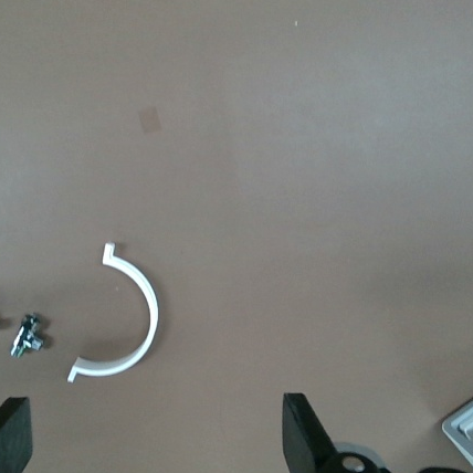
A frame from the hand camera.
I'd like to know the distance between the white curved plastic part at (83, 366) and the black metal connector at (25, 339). Around 0.085 m.
